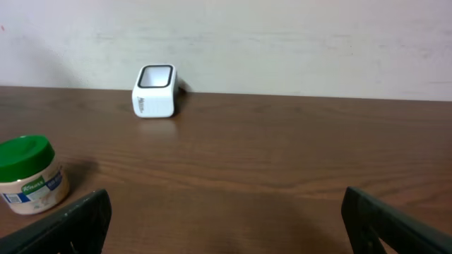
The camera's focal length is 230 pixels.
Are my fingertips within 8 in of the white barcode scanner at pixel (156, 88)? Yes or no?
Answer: no
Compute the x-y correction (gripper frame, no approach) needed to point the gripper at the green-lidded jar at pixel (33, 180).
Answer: left 22.7 cm, down 10.0 cm
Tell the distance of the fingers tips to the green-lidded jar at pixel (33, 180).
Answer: around 28.8 cm
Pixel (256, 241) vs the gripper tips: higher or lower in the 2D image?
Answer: lower
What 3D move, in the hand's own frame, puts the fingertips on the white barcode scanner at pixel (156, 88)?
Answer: left 14.5 cm, down 5.7 cm, forward 39.7 cm
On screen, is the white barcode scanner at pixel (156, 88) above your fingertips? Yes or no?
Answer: yes
